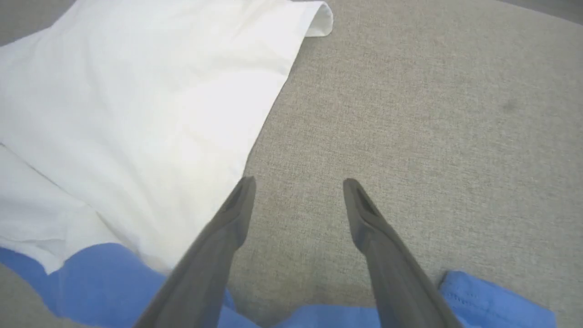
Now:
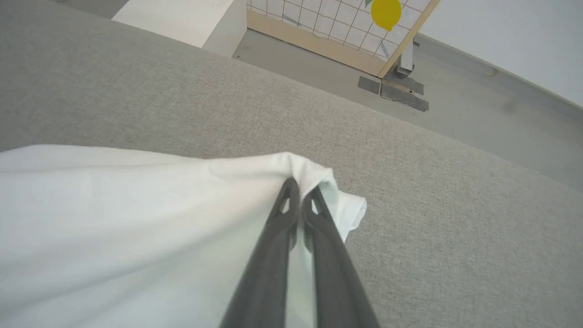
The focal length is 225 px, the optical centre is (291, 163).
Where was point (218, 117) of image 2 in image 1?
out of view
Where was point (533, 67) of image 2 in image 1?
out of view
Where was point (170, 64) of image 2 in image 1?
out of view
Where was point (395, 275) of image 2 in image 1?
[370, 46]
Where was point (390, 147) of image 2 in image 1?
out of view
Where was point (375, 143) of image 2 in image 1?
out of view
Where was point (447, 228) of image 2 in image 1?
[418, 22]
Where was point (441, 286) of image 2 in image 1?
[412, 53]
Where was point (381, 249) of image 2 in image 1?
[357, 32]
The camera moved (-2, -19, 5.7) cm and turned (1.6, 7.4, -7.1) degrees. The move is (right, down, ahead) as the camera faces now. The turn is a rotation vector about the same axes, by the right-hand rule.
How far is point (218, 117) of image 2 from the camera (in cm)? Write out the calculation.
Same point in image 1: out of view, so can't triangulate
Estimated depth ≈ 20.2 cm
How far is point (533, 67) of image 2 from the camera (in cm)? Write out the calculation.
Same point in image 1: out of view, so can't triangulate
Estimated depth ≈ 72.1 cm
